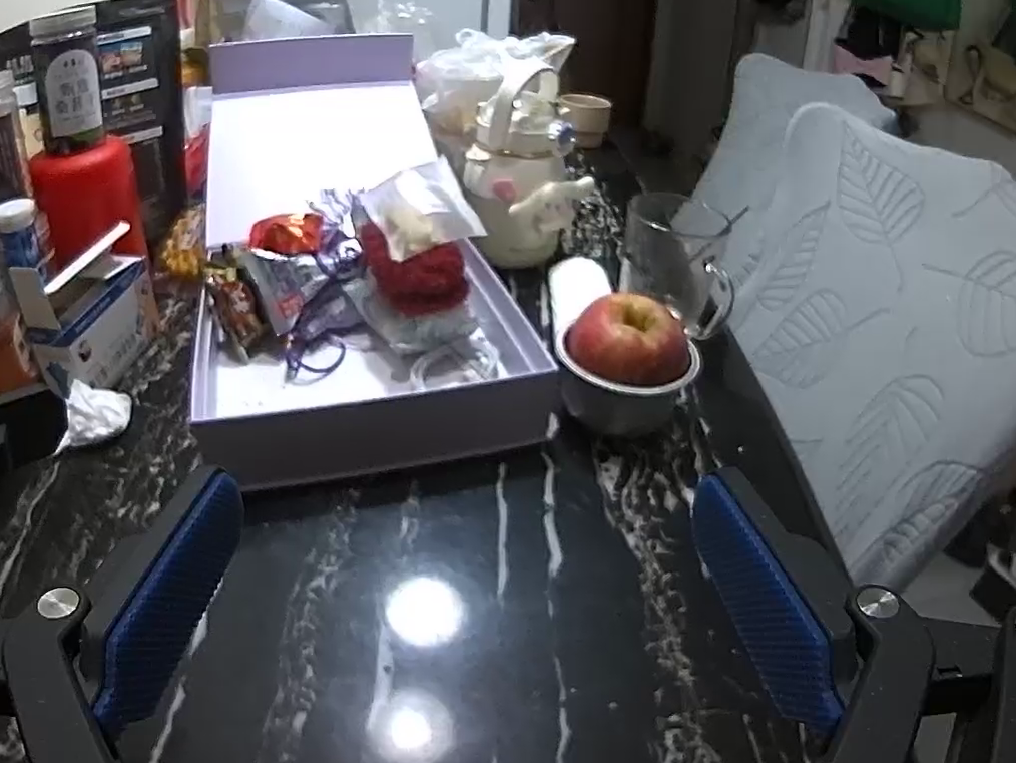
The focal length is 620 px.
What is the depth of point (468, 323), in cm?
46.2
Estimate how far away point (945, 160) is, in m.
0.448
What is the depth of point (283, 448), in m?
0.334
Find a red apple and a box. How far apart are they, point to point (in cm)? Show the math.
Red apple: pixel (628, 338), depth ≈ 36.3 cm
Box: pixel (88, 320), depth ≈ 37.4 cm
Difference in the image plane ≈ 36.2 cm
Depth difference = 37.4 - 36.3 = 1.1 cm
Total distance = √(difference in the image plane² + depth difference²) = √(36.2² + 1.1²) = 36.2 cm
